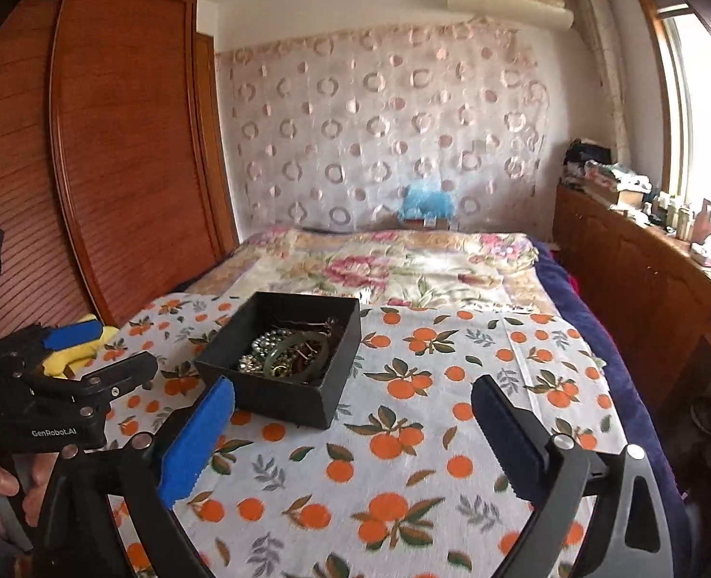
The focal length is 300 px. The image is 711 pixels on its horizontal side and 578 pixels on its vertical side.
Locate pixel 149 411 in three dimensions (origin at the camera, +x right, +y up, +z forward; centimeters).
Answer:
(-22.4, -13.1, 24.4)

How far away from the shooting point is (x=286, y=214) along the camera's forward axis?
7.213 ft

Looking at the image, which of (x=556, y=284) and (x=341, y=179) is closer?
(x=556, y=284)

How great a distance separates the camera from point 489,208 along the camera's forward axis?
186.4 cm

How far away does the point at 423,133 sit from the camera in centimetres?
175.3

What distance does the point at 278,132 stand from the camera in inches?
74.10

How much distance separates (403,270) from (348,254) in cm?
28.8

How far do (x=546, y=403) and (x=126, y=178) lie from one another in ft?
3.99

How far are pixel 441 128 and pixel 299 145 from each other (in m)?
0.99

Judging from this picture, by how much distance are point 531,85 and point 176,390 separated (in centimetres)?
230.3

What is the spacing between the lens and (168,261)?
1015 mm

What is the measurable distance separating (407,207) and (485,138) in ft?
2.44

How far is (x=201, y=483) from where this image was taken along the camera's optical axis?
18.0 centimetres

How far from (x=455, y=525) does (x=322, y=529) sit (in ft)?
0.30

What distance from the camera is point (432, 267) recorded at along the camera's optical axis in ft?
3.68

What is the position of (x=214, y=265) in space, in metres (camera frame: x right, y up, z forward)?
(-0.645, 0.111, 1.248)

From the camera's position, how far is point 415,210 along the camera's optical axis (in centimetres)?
194.2

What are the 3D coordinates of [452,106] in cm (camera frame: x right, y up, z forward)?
(63.5, 120.1, 160.6)

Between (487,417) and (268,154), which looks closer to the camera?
(487,417)

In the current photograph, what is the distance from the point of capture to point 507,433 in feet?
0.24

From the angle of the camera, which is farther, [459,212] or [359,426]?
[459,212]

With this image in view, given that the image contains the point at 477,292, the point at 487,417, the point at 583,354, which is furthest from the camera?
the point at 477,292

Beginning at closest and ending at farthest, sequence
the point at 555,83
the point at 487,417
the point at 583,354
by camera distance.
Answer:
the point at 487,417 → the point at 583,354 → the point at 555,83
